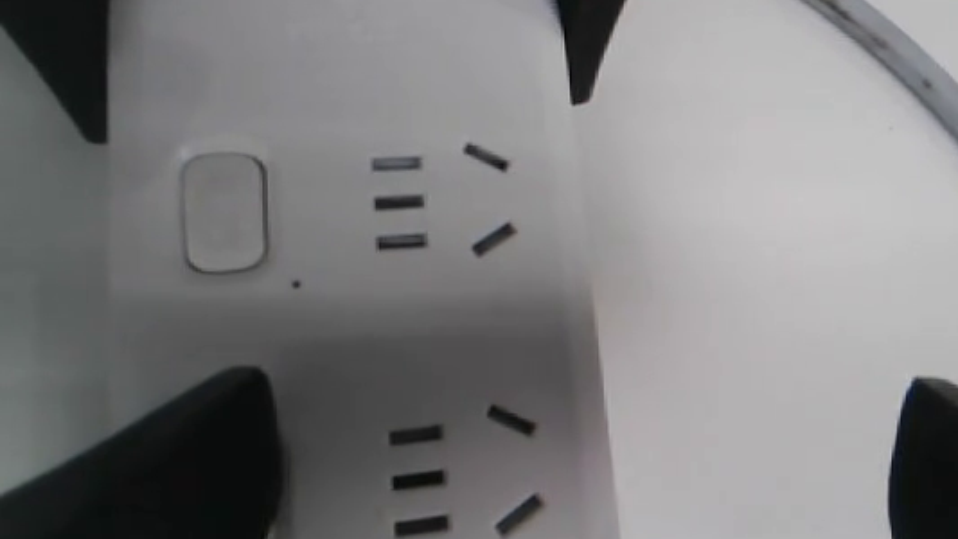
Want the switch farther from the image centre? Push it from which side, left or right? Answer: Right.
Reading the camera's view from left to right, is the gripper reached after the switch? Answer: Yes.
